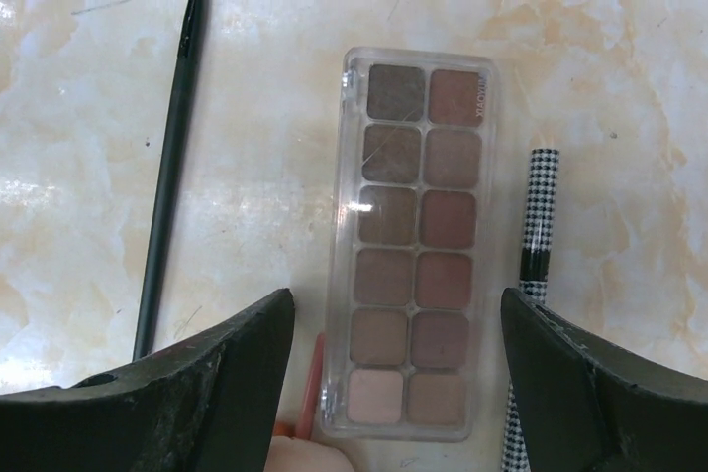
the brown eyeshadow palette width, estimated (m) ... 0.055
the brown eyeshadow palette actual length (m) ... 0.139
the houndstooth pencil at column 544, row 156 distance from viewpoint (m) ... 0.151
